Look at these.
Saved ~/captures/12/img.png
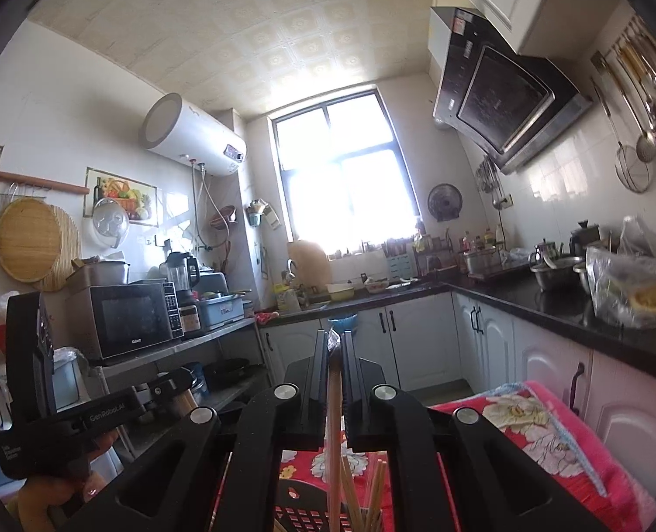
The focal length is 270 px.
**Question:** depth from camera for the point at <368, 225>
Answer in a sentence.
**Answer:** The point at <368, 225> appears at a camera distance of 2.21 m.

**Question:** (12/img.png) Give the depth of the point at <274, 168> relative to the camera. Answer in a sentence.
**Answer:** From where the picture was taken, the point at <274, 168> is about 2.36 m away.

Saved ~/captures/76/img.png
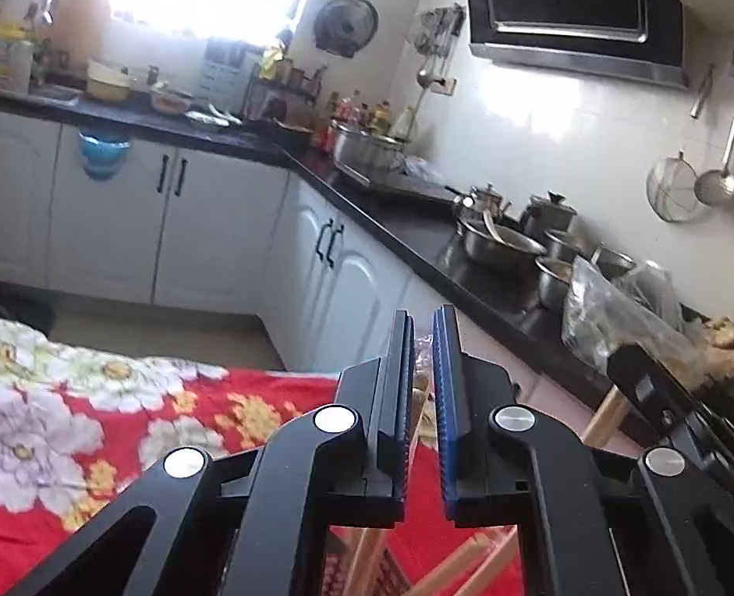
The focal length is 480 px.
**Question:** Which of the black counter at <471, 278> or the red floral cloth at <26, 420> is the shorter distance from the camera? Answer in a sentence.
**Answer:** Comparing how far the black counter at <471, 278> and the red floral cloth at <26, 420> are from the camera, the nearer is the red floral cloth.

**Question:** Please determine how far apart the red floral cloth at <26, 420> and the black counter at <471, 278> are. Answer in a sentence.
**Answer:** The red floral cloth at <26, 420> and the black counter at <471, 278> are 0.75 m apart.

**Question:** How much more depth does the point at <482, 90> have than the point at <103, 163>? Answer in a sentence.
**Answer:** The point at <482, 90> is farther from the camera than the point at <103, 163> by 0.35 m.

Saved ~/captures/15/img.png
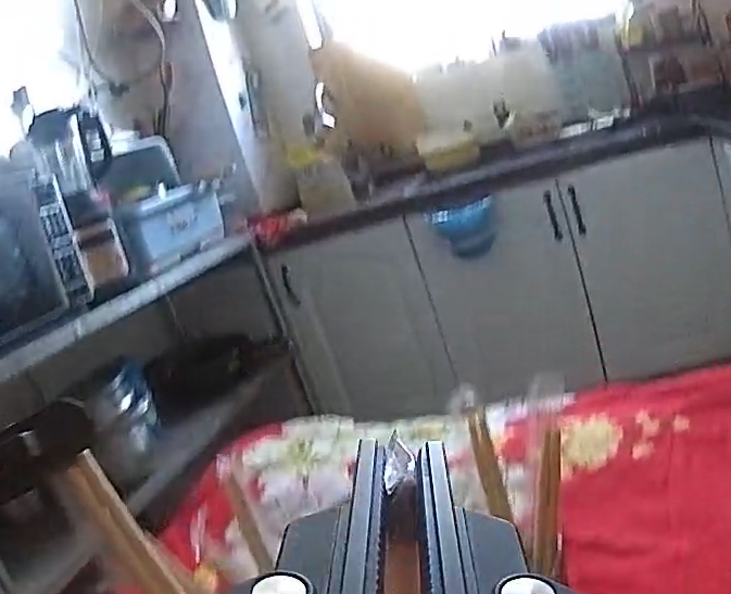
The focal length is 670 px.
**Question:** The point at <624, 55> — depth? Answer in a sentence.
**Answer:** In this image, the depth of the point at <624, 55> is roughly 1.91 m.

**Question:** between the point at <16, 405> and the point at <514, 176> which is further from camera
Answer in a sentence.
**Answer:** Of the point at <16, 405> and the point at <514, 176>, the one sitting further away is the point at <514, 176>.

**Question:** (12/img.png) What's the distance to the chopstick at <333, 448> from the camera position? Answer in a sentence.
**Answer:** The distance from the camera to the chopstick at <333, 448> is 0.10 m.

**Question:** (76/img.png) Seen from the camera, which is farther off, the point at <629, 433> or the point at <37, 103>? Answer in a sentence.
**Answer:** In terms of distance to the camera, between the point at <629, 433> and the point at <37, 103> the larger belongs to the point at <37, 103>.

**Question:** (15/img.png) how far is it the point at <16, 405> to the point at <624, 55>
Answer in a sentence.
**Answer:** Measured point to point, the point at <16, 405> and the point at <624, 55> are 1.99 m apart.

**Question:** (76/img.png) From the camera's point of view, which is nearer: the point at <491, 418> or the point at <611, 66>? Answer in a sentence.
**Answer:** Measured from the camera, the closer of the point at <491, 418> and the point at <611, 66> is the point at <491, 418>.

